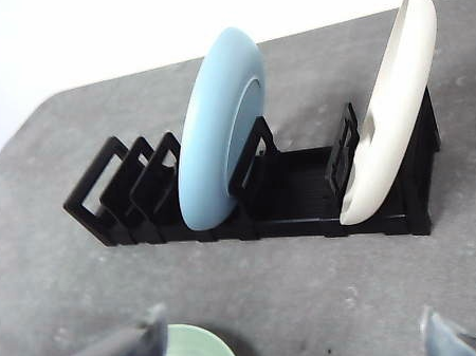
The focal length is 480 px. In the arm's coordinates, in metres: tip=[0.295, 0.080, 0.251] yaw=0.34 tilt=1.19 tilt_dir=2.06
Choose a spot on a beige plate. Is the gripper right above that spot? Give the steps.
Beige plate: at (396, 106)
Spot straight below the gripper: below the image
Offset right in the image ≈ 0.044 m
Offset up in the image ≈ 0.201 m
Image right, in the arm's axes = (cos(yaw), sin(yaw)) = (cos(0.34), sin(0.34)) = (0.943, 0.333)
Image up, in the arm's axes = (-sin(yaw), cos(yaw)) = (-0.333, 0.943)
Move = offset right × image right + offset up × image up = 0.044 × (0.943, 0.333) + 0.201 × (-0.333, 0.943) = (-0.025, 0.204) m
Goal = tip + move = (0.295, 0.080) + (-0.025, 0.204) = (0.270, 0.284) m
Length of the move = √((-0.025)² + 0.204²) = 0.206 m
Lined up (within 0.02 m)? 0.206 ≥ 0.02, so no
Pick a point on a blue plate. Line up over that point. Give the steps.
Blue plate: at (220, 125)
Spot straight below the gripper: below the image
Offset right in the image ≈ -0.094 m
Offset up in the image ≈ 0.262 m
Image right, in the arm's axes = (cos(yaw), sin(yaw)) = (cos(0.34), sin(0.34)) = (0.943, 0.333)
Image up, in the arm's axes = (-sin(yaw), cos(yaw)) = (-0.333, 0.943)
Move = offset right × image right + offset up × image up = -0.094 × (0.943, 0.333) + 0.262 × (-0.333, 0.943) = (-0.176, 0.216) m
Goal = tip + move = (0.295, 0.080) + (-0.176, 0.216) = (0.119, 0.296) m
Length of the move = √((-0.176)² + 0.216²) = 0.279 m
Already lined up (within 0.02 m)? 0.279 ≥ 0.02, so no
